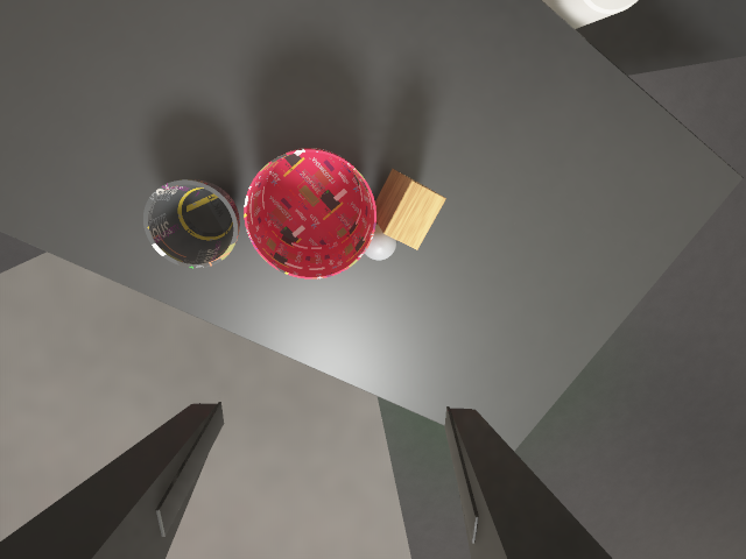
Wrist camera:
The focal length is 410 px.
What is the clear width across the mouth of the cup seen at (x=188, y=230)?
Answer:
about 8.0 centimetres
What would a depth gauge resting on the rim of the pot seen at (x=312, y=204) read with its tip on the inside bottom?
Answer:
about 9.8 centimetres
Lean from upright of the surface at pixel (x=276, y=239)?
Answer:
about 4 deg
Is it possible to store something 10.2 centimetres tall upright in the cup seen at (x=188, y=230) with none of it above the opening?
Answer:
no
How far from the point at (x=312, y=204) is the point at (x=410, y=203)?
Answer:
about 14.1 centimetres
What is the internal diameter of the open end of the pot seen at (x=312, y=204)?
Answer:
about 11.9 centimetres
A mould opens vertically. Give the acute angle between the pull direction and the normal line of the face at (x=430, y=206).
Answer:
about 0 deg
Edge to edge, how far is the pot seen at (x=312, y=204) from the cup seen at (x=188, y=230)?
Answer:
about 1.5 centimetres
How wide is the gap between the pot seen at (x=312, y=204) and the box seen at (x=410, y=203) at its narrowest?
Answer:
about 0.8 centimetres
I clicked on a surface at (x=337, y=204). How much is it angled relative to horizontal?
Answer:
about 0 deg
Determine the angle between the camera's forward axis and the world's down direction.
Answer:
about 22 deg
